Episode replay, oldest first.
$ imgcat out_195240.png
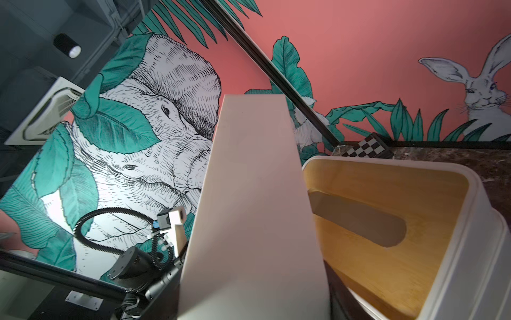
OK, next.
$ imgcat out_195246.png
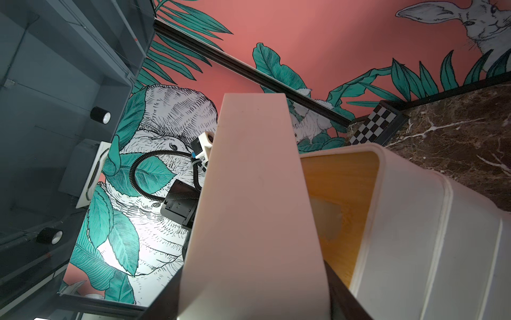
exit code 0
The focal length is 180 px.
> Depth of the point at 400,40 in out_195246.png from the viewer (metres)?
0.448
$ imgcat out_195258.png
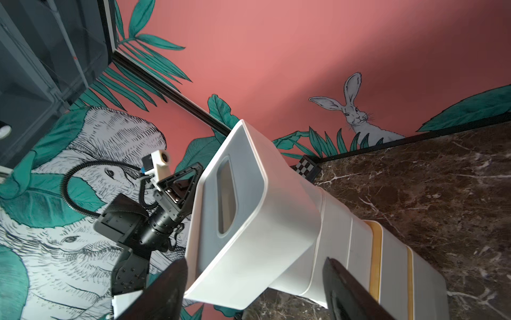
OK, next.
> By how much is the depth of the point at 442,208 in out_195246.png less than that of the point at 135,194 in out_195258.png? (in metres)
0.560
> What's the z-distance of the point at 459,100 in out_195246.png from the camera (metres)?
0.477
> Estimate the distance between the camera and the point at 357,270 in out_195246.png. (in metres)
0.112
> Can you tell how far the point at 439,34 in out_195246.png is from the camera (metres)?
0.404
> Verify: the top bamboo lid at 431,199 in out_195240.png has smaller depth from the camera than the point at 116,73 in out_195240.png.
yes
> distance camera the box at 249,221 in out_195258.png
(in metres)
0.123
